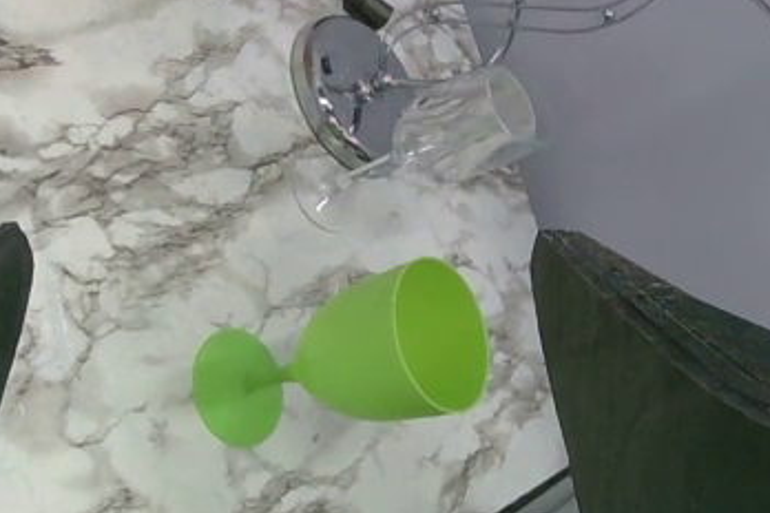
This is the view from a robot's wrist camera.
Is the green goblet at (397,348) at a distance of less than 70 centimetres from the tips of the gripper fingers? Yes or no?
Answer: yes
